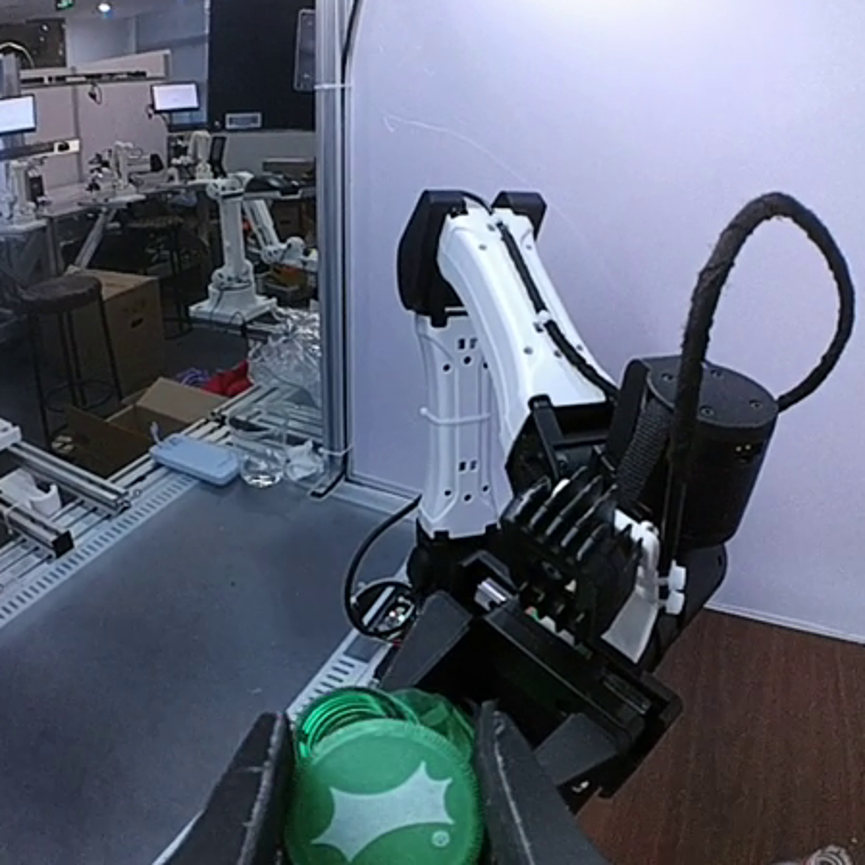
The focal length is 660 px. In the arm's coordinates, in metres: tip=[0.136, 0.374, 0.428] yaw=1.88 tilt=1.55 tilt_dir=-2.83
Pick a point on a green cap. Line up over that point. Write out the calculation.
Green cap: at (386, 792)
Spot straight below the gripper: (381, 748)
Gap right in the picture: about 0.000 m
Gap up in the picture: about -0.012 m
Picture right, in the arm's axes = (cos(yaw), sin(yaw)) = (cos(1.88), sin(1.88)) = (-0.304, 0.953)
Picture up, in the arm's axes = (-sin(yaw), cos(yaw)) = (-0.953, -0.304)
Move = gap right * picture right + gap up * picture up = 0.000 * (-0.304, 0.953) + (-0.012) * (-0.953, -0.304) = (0.011, 0.004) m
Goal = tip + move = (0.136, 0.374) + (0.011, 0.004) = (0.147, 0.378) m
Length of the move = sqrt(0.011^2 + 0.004^2) = 0.012 m
Lined up before moving (within 0.02 m)? 0.012 < 0.02, so yes
